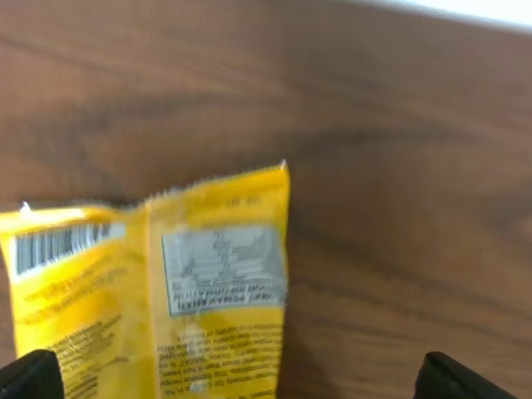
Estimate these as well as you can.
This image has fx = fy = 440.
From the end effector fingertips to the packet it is 5.1 cm.
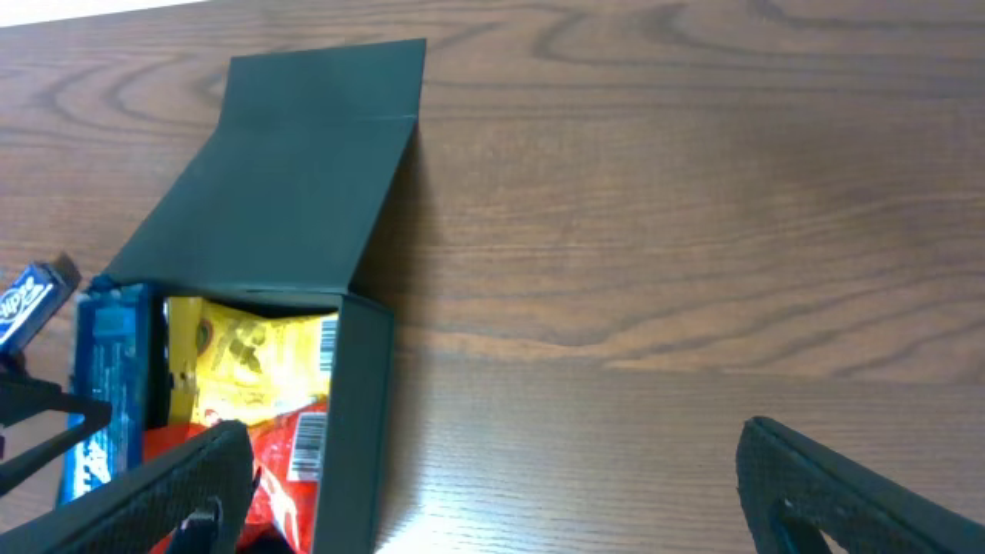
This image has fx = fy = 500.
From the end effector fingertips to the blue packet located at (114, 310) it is 35.7 cm.
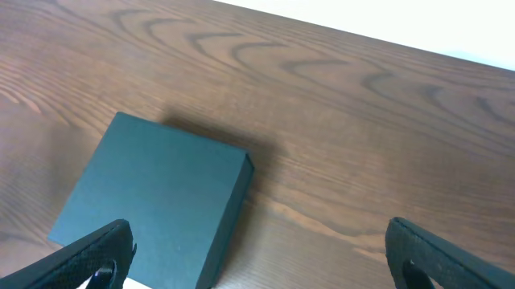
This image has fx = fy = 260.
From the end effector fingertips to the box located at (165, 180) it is 25.5 cm.
